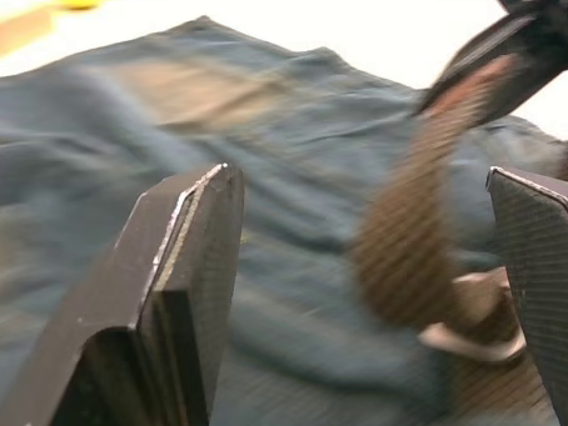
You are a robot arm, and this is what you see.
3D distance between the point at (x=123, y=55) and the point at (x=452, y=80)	15.0 inches
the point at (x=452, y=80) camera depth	8.0 inches
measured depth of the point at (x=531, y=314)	3.1 inches
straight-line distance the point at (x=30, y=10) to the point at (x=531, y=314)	23.3 inches
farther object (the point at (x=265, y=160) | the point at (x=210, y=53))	The point at (x=210, y=53)
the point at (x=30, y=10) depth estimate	20.7 inches
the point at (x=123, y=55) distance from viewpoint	19.3 inches
